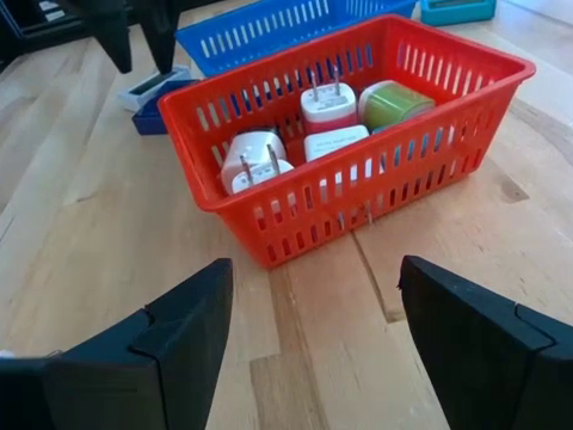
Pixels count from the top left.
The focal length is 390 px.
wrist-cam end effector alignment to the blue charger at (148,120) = left 121 millimetres and up 19 millimetres
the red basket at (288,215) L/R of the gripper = left
